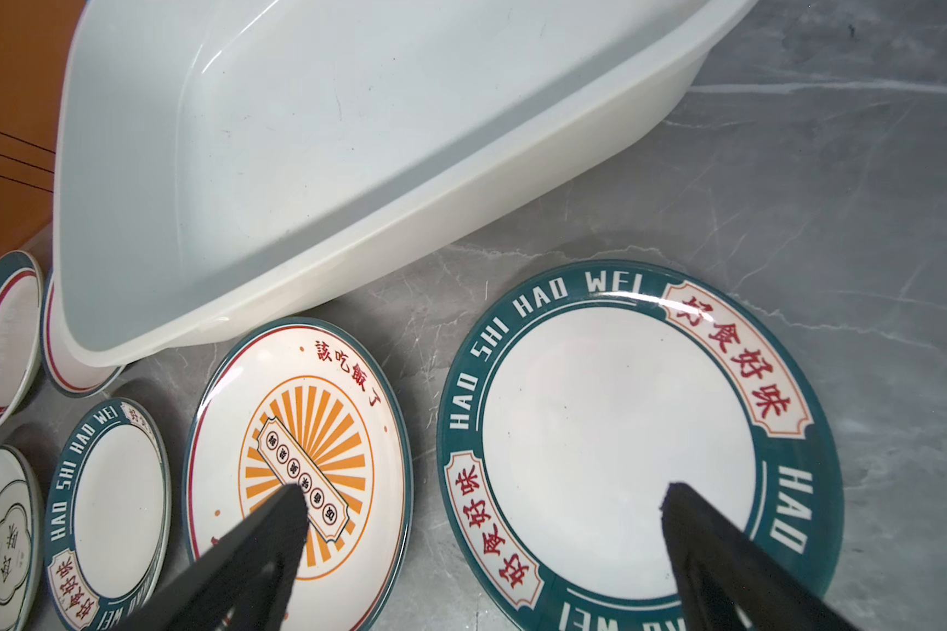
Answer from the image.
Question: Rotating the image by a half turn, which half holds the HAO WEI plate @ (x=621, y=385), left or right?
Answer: left

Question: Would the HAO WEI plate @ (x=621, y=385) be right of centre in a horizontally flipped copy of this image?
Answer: no

